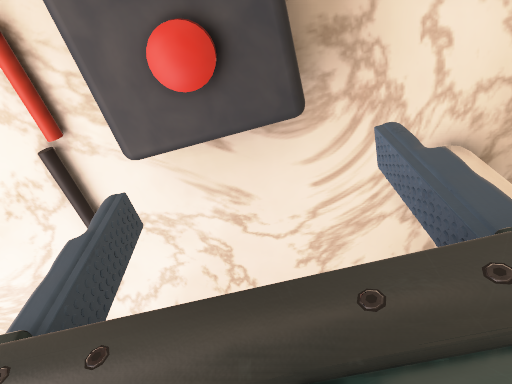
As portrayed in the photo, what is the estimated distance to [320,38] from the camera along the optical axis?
35.7 cm

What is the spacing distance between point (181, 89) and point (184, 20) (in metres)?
0.051

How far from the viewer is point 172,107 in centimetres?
29.8

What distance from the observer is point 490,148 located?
432 millimetres

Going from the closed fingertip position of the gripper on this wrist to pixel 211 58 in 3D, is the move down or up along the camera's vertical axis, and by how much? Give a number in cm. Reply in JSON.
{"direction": "up", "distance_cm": 9.9}

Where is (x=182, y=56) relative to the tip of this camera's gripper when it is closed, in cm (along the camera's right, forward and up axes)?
(-5.4, 10.8, 9.8)

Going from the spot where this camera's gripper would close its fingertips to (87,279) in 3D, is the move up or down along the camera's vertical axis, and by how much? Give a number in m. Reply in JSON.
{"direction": "down", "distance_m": 0.034}

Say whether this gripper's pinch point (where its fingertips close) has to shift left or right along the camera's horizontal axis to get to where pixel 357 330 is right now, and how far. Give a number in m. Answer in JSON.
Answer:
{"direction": "right", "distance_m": 0.018}

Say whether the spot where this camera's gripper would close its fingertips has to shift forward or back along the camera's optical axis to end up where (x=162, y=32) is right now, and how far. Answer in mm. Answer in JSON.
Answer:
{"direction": "forward", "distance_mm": 103}

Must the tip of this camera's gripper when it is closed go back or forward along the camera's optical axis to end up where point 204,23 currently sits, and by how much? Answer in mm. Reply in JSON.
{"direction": "forward", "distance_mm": 112}

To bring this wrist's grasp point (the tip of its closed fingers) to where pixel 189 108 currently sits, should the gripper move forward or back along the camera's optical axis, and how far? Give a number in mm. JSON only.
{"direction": "forward", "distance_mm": 147}

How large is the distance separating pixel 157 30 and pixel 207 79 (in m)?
0.050

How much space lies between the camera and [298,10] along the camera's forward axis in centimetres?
34.3

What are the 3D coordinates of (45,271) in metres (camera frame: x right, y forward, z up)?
(-0.315, 0.510, -0.119)

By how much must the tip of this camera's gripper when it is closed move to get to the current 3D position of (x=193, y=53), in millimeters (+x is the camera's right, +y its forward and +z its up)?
(-45, 108, 100)

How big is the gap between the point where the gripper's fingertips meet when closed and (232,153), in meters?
0.274

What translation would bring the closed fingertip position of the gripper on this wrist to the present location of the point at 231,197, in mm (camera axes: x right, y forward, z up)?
(-30, 302, -13)

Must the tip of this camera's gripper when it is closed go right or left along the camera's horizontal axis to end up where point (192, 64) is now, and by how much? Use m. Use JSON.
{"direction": "left", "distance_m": 0.047}

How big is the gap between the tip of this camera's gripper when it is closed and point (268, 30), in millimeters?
169

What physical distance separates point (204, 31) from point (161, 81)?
0.052m
